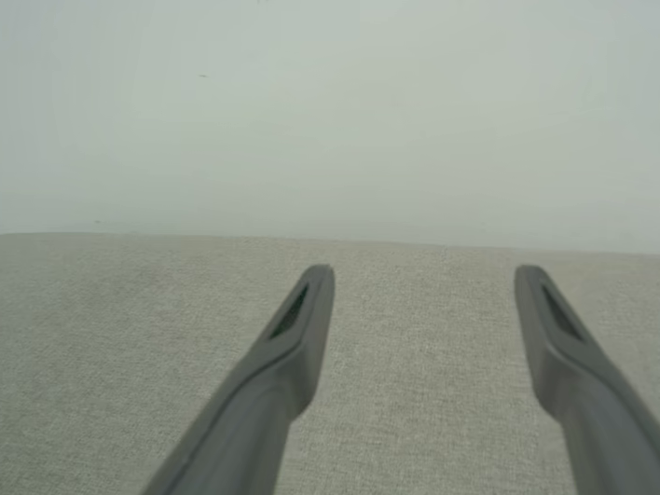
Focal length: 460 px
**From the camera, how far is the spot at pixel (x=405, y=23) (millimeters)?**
536 millimeters

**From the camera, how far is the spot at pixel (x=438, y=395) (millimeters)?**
295 millimeters

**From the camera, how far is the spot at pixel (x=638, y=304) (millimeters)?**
346 millimeters

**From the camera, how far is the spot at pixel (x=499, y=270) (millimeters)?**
419 millimeters

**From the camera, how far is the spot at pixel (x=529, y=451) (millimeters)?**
248 millimeters

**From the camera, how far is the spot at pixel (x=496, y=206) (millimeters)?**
603 millimeters

